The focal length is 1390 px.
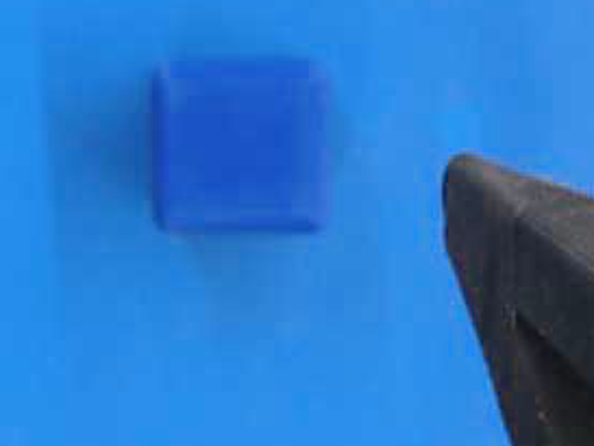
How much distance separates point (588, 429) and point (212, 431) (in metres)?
0.232

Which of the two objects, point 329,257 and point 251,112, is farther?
point 329,257

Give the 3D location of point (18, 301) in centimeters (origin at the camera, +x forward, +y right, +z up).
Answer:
(35.4, -7.1, -2.0)

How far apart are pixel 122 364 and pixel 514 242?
0.762 feet

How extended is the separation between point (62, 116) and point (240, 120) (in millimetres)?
62

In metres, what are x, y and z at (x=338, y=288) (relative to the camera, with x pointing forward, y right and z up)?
(0.357, 0.010, -0.017)

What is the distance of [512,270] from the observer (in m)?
0.139

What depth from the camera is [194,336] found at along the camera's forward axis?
14.06 inches

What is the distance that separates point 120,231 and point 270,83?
68 mm

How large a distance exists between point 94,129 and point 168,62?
0.025 metres

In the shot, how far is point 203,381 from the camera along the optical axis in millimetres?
359

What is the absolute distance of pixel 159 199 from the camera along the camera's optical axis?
1.008ft

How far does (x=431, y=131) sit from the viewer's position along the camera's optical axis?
351mm

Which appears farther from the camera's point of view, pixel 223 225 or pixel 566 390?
pixel 223 225

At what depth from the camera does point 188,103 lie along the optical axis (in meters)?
0.306

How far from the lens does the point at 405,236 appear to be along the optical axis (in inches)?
13.98

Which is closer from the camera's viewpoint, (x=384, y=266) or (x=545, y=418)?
(x=545, y=418)

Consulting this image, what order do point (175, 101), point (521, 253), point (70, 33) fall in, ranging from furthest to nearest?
point (70, 33), point (175, 101), point (521, 253)

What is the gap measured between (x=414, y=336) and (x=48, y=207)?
0.099 meters

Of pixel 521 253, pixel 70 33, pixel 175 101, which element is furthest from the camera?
pixel 70 33

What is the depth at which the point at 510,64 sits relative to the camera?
0.349 metres

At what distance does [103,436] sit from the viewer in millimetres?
360

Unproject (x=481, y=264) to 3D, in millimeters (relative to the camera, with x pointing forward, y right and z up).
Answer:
(150, 20, -4)
